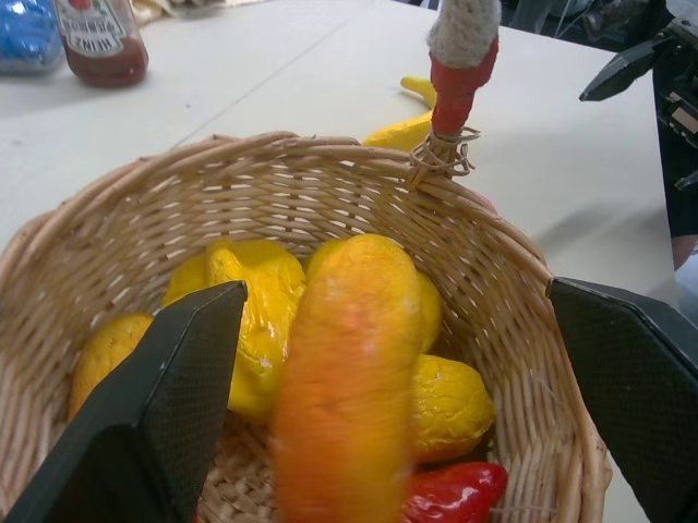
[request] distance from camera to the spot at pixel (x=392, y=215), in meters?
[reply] The depth is 0.22m.
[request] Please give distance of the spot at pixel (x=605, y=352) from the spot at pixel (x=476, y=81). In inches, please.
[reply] That's roughly 4in.
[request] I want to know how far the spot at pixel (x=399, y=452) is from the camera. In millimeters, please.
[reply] Somewhere near 136mm.
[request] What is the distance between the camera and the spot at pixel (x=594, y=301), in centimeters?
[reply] I'd say 8cm.
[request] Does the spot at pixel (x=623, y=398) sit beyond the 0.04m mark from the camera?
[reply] Yes.
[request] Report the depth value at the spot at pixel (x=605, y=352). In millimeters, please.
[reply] It's about 78mm away.
